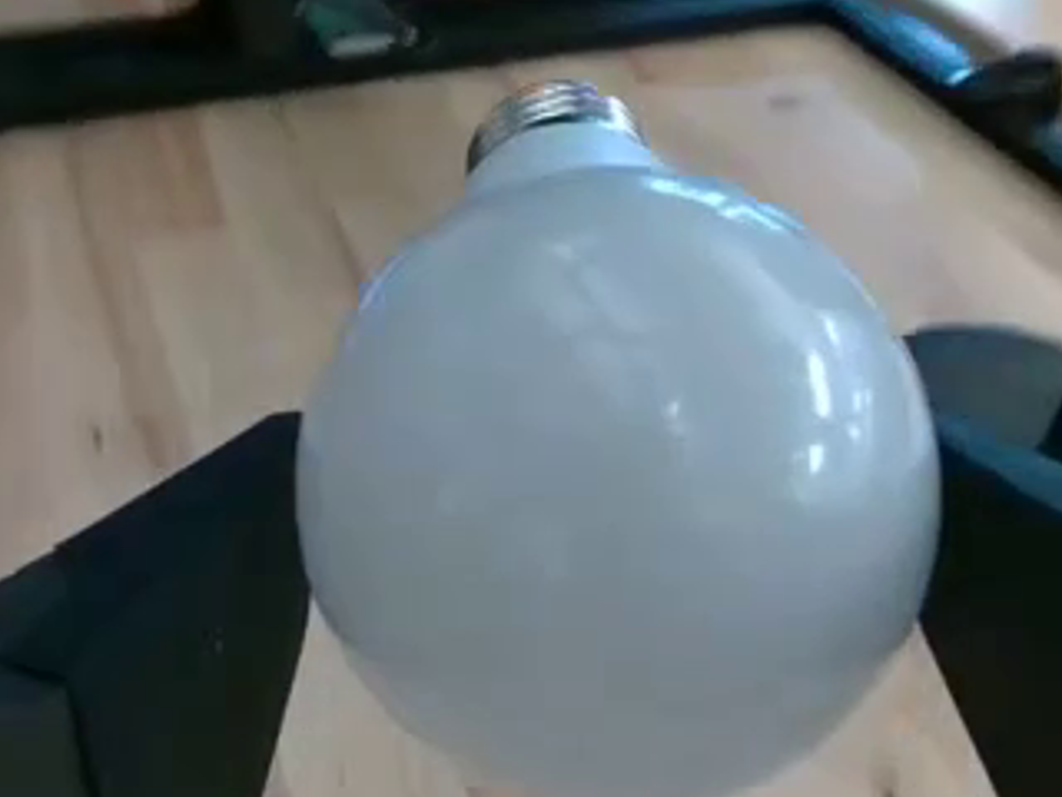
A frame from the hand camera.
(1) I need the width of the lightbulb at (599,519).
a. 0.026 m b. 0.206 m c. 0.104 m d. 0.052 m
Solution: d
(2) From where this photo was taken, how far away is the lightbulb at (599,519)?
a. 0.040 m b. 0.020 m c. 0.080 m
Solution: c
